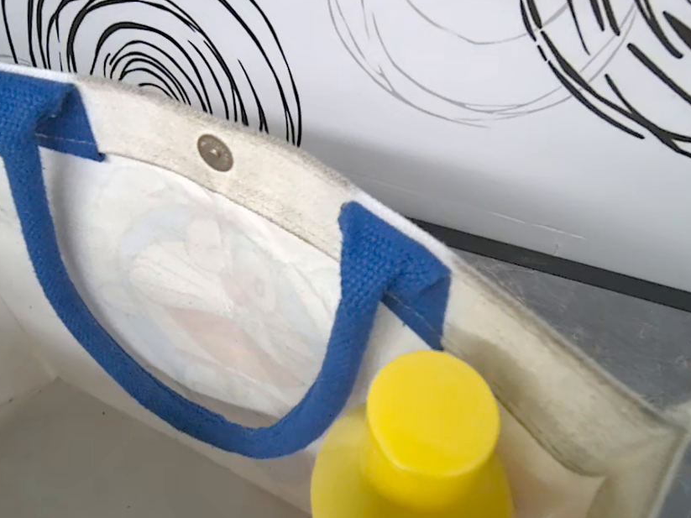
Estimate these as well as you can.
> Direction in the image for moving the orange dish soap bottle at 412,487 to the yellow cap at 429,406? Pick up or down.
A. up
B. down
A.
> Does the width of the yellow cap at 429,406 exceed 0.01 m?
A. No
B. Yes
B.
